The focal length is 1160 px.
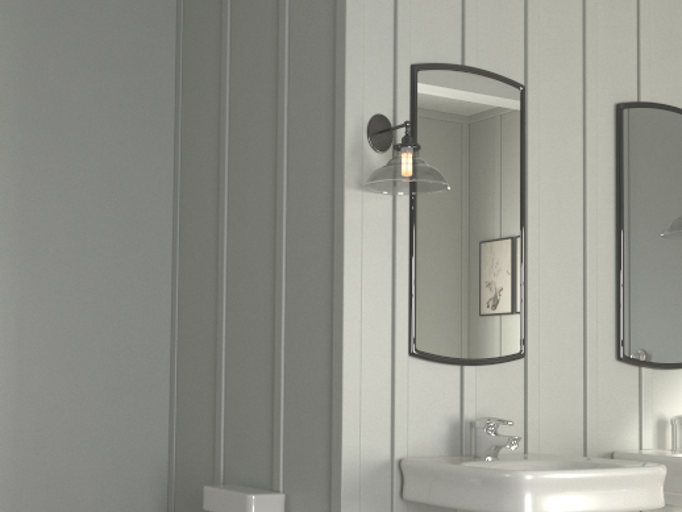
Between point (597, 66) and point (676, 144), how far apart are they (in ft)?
1.33

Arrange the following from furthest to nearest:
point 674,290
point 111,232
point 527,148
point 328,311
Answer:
point 111,232 > point 674,290 > point 527,148 > point 328,311

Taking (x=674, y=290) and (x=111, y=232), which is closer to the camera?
(x=674, y=290)

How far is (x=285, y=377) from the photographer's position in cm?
344

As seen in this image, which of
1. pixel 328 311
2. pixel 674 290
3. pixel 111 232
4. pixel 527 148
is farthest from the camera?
pixel 111 232

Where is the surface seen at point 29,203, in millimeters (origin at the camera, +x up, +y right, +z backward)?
(175, -1045, -3942)

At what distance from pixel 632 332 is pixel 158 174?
174cm

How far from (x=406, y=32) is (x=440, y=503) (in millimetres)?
1331

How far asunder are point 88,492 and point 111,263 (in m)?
0.79

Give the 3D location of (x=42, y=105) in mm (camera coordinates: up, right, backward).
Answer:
(507, -1011, -3999)

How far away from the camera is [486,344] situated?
3.40 m

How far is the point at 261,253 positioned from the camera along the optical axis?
3623 mm

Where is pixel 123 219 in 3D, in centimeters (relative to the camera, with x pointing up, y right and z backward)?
(13, -76, -411)

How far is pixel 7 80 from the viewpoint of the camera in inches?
155

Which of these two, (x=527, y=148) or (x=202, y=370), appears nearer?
(x=527, y=148)

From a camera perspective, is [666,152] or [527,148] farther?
[666,152]

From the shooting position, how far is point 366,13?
330cm

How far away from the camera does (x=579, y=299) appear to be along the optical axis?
143 inches

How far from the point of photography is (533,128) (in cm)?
358

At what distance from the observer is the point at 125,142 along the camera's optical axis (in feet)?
13.6

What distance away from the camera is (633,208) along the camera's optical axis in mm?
3770

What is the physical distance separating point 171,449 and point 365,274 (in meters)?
1.27

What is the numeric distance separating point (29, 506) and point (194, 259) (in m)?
0.99
